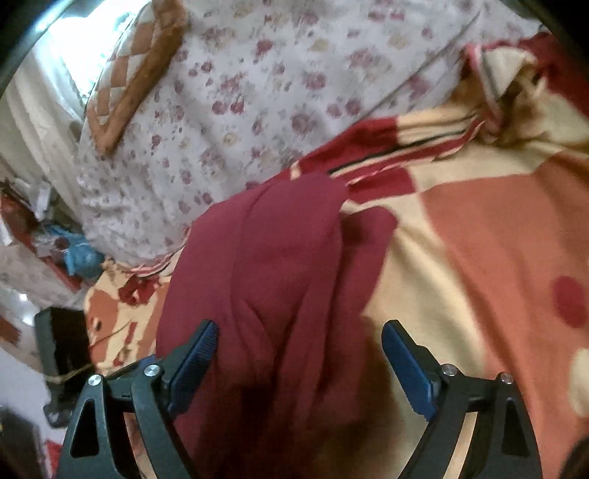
Operator: depth of the point at 293,176
A rough figure will do.
Robot: approx. 267 millimetres
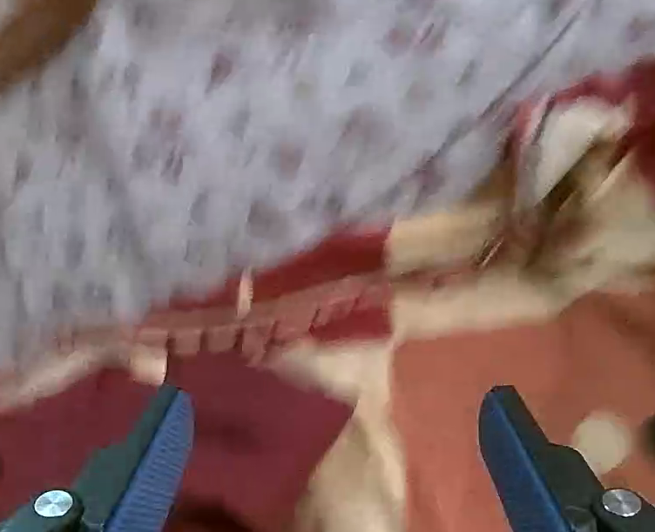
Operator: depth of the point at 352,306
A rough figure will do.
Robot: approx. 437 millimetres
